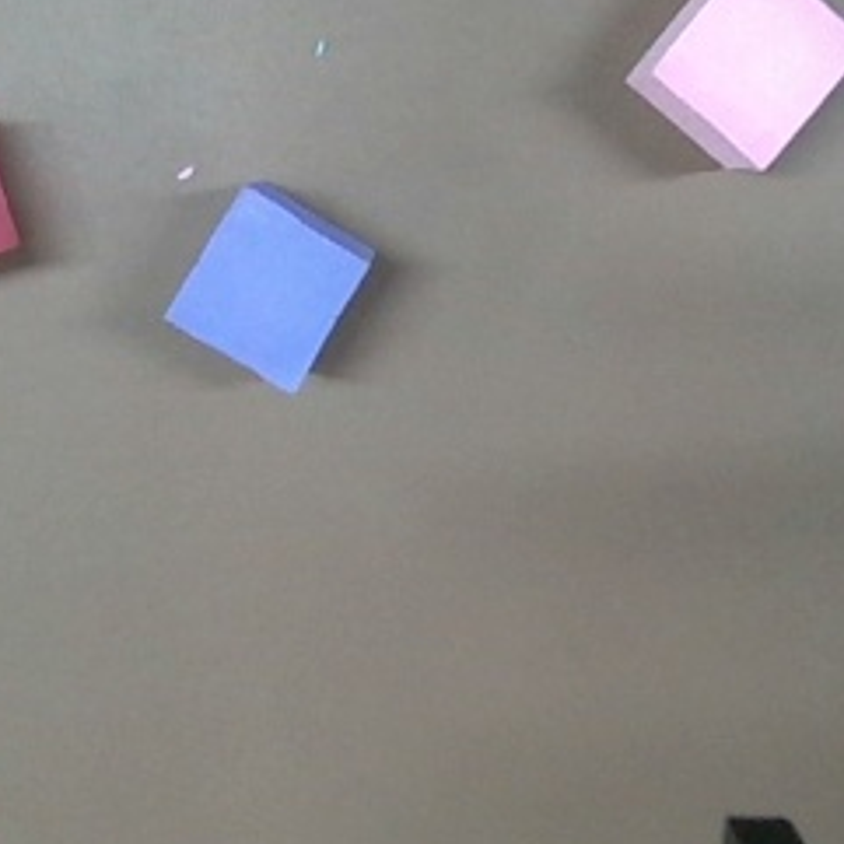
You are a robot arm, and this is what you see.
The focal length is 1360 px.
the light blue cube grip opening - 57mm
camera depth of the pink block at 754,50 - 525mm
